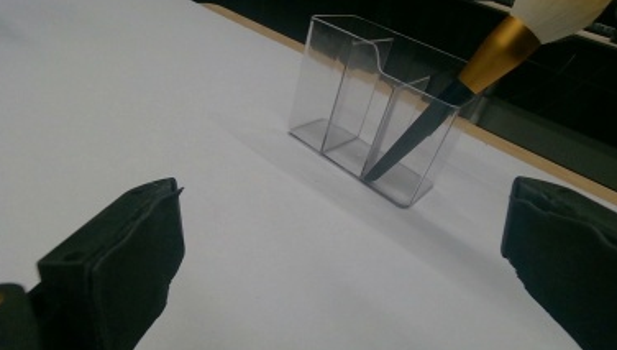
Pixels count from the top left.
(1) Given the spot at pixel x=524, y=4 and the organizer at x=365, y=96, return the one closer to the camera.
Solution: spot at pixel x=524, y=4
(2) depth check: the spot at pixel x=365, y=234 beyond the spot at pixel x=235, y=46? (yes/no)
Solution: No
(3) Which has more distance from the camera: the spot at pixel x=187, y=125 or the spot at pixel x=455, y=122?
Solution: spot at pixel x=187, y=125
